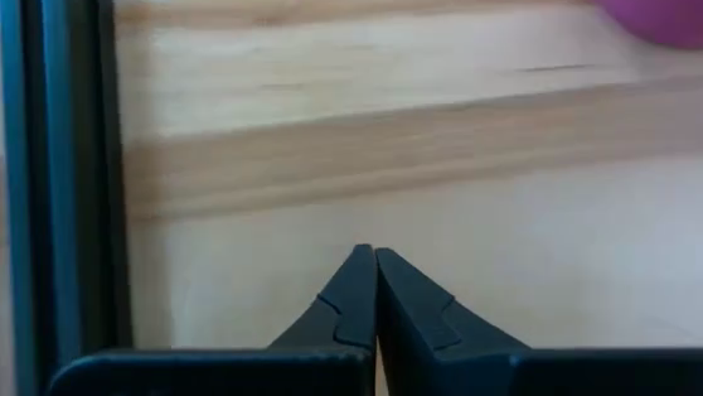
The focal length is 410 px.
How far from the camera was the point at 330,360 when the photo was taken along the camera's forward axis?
35mm

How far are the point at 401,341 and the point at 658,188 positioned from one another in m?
0.086

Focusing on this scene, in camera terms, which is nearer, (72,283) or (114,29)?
(72,283)

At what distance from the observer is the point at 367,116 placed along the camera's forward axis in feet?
0.380

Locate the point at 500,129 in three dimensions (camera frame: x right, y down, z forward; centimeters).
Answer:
(4.1, -1.9, 11.4)

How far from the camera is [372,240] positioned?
114 millimetres

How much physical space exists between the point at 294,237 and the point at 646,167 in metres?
0.098

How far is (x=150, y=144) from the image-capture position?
0.118 m

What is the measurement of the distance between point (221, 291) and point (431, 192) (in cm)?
6.6

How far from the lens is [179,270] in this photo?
116mm

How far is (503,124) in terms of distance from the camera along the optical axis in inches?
4.49

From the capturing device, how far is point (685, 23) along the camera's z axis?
4.07 inches

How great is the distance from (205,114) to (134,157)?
0.025 m

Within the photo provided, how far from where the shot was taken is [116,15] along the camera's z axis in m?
0.120

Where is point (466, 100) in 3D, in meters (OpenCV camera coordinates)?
(0.032, -0.027, 0.115)

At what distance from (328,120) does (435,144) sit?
0.101 ft

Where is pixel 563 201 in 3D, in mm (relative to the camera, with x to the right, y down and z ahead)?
(58, 1, 113)

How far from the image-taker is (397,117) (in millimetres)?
115
